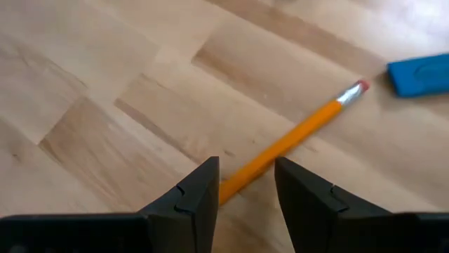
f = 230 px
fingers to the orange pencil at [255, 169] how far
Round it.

1 cm from the fingertips.

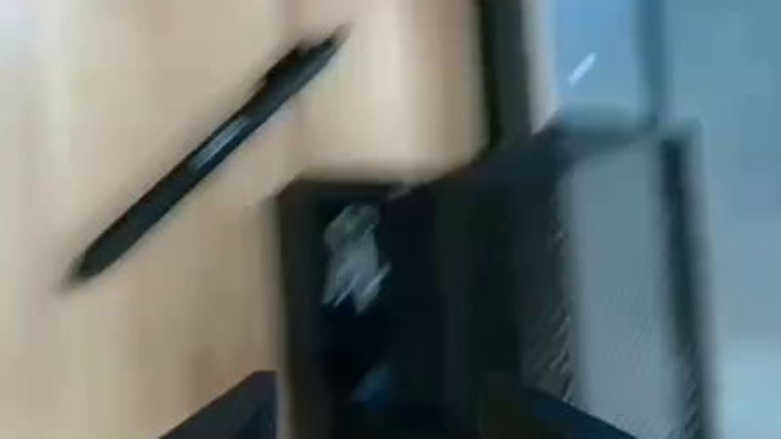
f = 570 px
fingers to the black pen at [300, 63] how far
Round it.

16 cm from the fingertips.

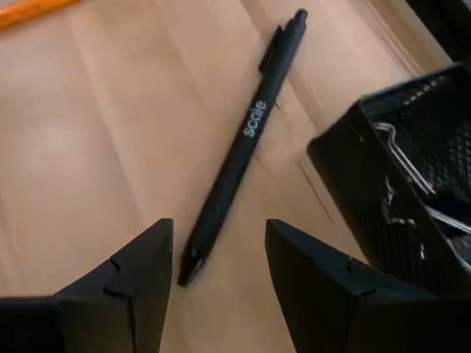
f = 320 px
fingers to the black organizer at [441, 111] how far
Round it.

10 cm from the fingertips.

